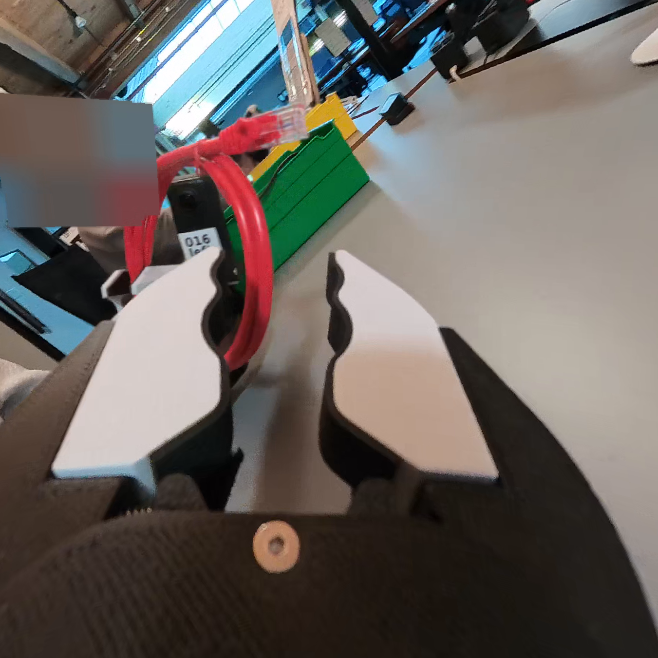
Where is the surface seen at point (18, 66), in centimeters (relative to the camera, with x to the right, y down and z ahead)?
(-350.9, -296.5, 362.1)

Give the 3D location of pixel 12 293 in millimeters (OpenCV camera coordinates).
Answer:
(-3331, -380, 3694)

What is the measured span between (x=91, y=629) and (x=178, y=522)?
0.01 metres

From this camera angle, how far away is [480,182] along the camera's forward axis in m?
0.34

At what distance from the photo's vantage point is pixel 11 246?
409.0 centimetres

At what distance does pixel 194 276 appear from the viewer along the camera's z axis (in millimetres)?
106

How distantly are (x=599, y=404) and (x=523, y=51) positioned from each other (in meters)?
0.54

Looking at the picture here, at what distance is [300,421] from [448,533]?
23.2cm

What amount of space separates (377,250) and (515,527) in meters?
0.34

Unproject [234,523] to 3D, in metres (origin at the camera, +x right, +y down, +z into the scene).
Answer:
(-0.013, 0.025, 0.056)

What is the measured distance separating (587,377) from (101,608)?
0.600 ft

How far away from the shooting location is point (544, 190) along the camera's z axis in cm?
27.5

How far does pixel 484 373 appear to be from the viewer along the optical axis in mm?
89

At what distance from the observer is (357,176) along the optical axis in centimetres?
55.6

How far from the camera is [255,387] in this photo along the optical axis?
366 mm

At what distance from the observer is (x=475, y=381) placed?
87 mm

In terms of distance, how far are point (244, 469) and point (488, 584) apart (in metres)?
0.26

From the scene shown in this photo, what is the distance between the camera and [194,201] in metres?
0.33
